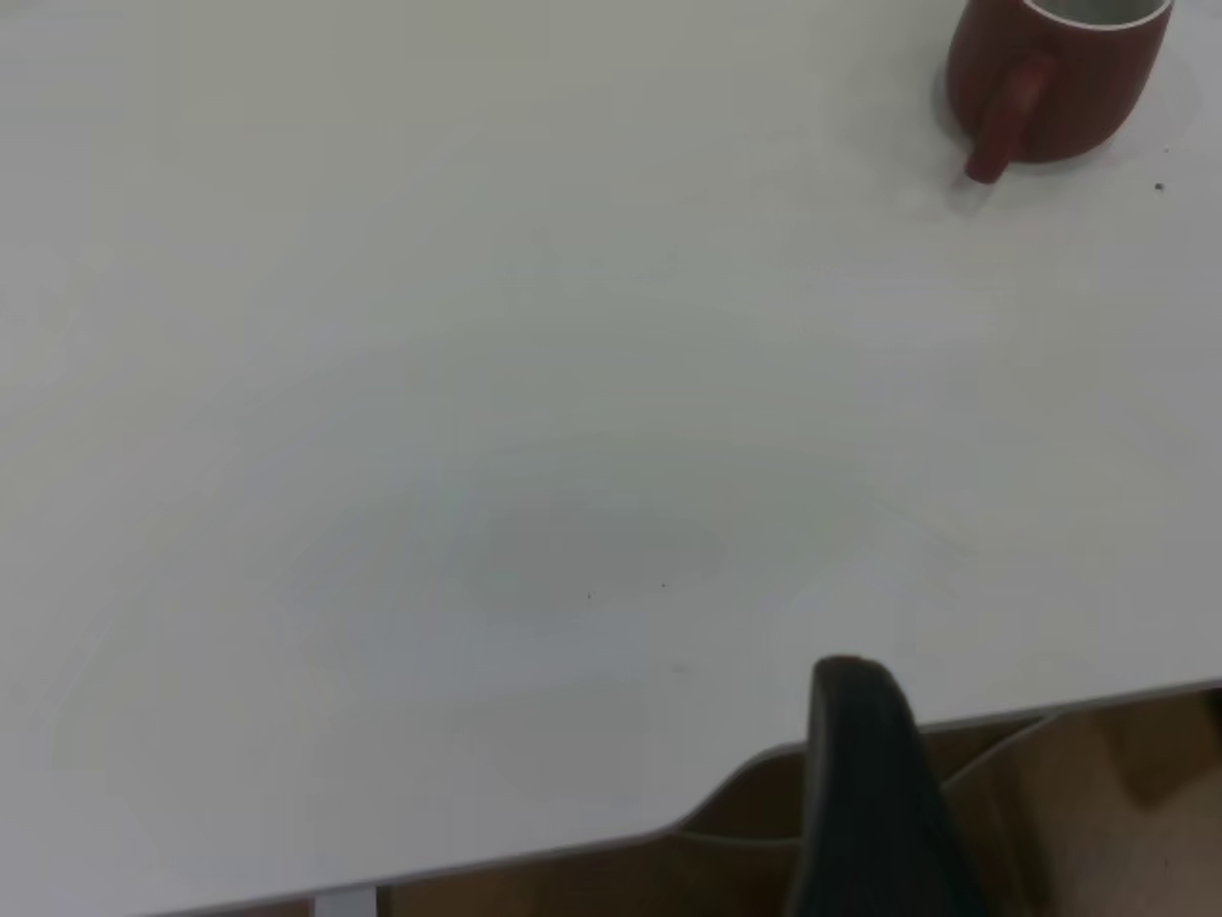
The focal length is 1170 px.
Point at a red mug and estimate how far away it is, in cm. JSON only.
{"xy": [1045, 75], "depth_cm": 50.8}
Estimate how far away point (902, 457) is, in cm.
50.8
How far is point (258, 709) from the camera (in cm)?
46.5
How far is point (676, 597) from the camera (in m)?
0.483
